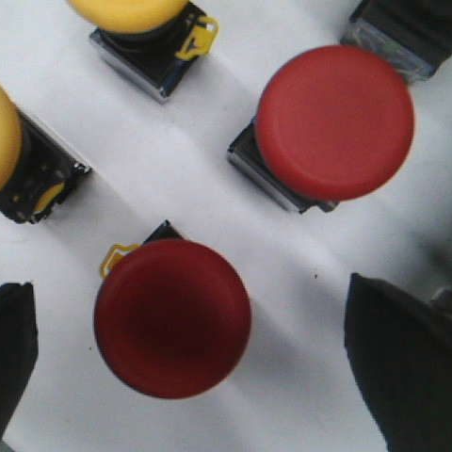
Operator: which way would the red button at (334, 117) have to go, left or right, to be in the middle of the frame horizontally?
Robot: left
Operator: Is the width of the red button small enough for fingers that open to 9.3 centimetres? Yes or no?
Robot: yes
